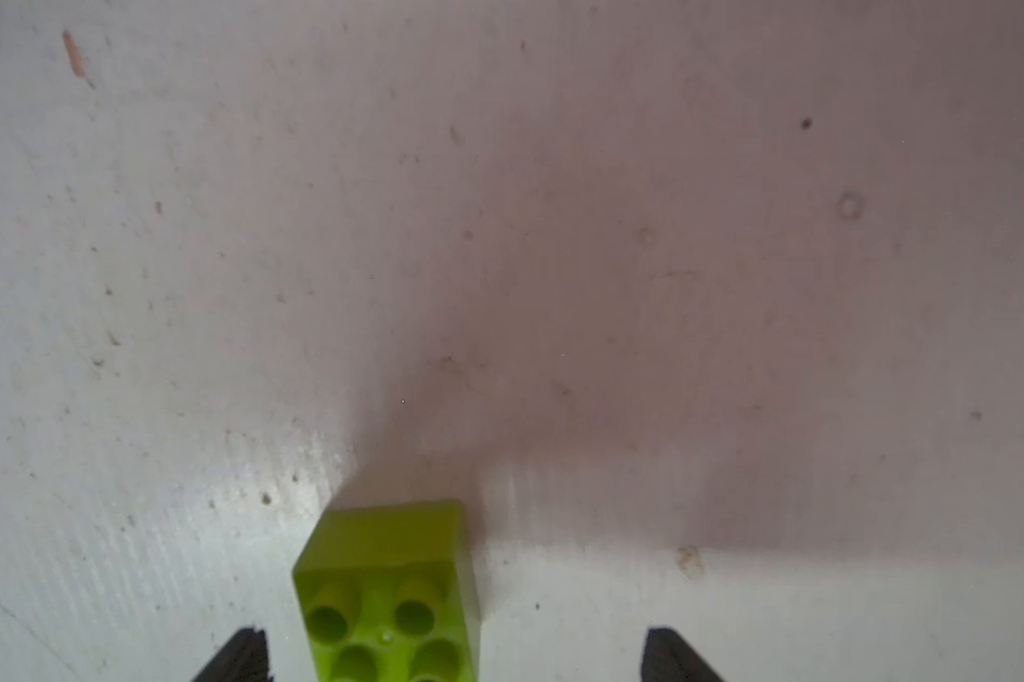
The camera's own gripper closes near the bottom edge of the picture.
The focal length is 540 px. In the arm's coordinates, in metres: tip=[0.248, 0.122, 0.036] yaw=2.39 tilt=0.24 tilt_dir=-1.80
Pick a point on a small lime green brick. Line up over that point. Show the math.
Small lime green brick: at (386, 606)
Spot straight below the gripper: (446, 630)
Gap right in the picture ~ -0.012 m
Gap up in the picture ~ 0.004 m
Picture right, in the arm's axes = (cos(yaw), sin(yaw)) = (cos(2.39), sin(2.39)) = (-0.731, 0.683)
Picture up, in the arm's axes = (-sin(yaw), cos(yaw)) = (-0.683, -0.731)
Move = gap right * picture right + gap up * picture up = -0.012 * (-0.731, 0.683) + 0.004 * (-0.683, -0.731) = (0.006, -0.011) m
Goal = tip + move = (0.248, 0.122) + (0.006, -0.011) = (0.254, 0.111) m
Length of the move = sqrt(0.006**2 + (-0.011)**2) = 0.013 m
Lined up before moving (within 0.02 m)? 0.013 < 0.02, so yes
